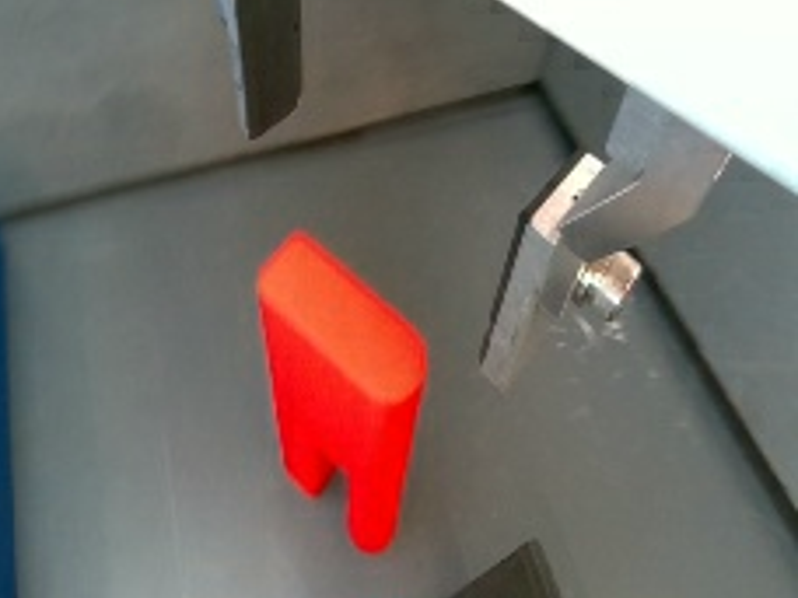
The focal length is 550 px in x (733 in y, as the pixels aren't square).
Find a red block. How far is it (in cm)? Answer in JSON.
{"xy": [348, 372], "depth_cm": 14.7}
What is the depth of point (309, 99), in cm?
31.2
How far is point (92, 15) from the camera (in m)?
0.284
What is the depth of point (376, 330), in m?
0.151
